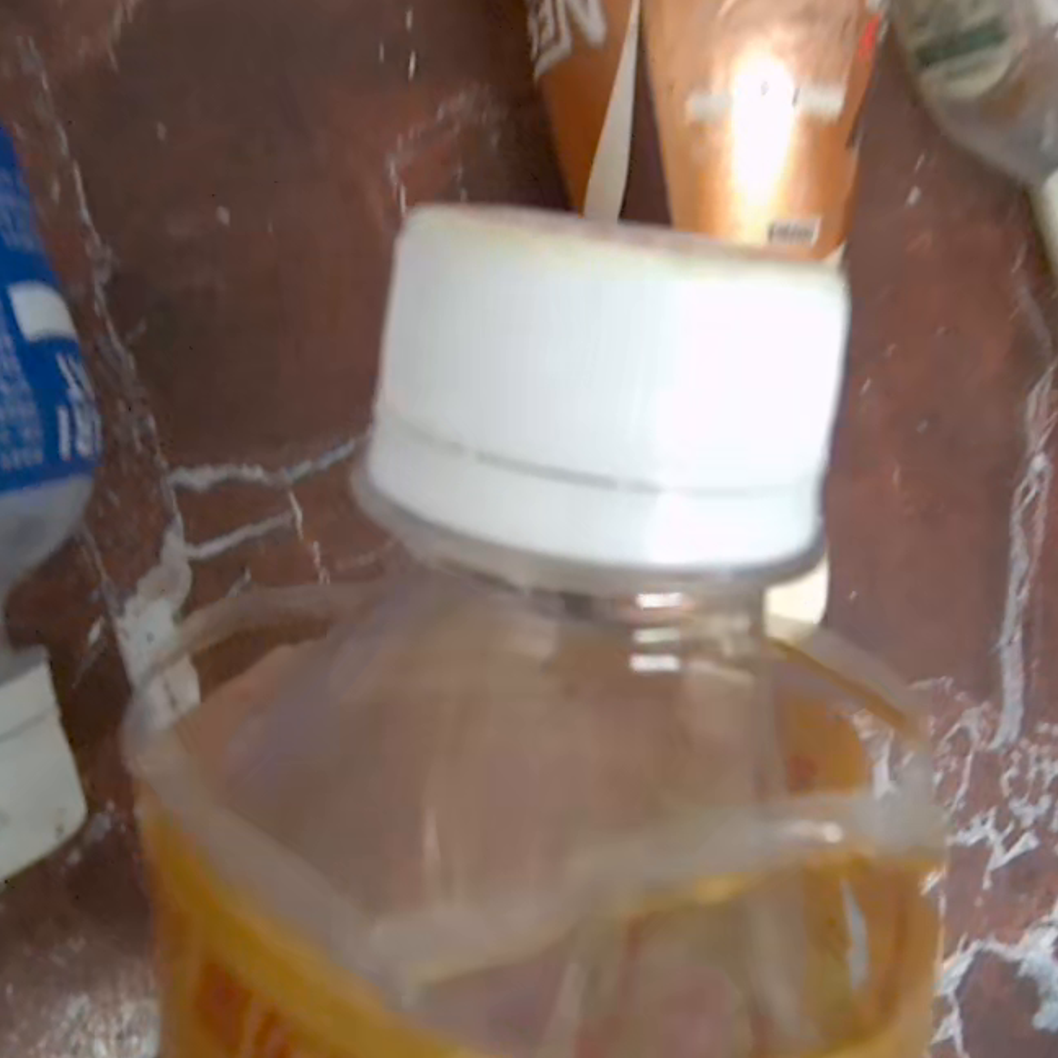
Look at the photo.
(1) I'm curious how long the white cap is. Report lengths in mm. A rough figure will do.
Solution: 33 millimetres
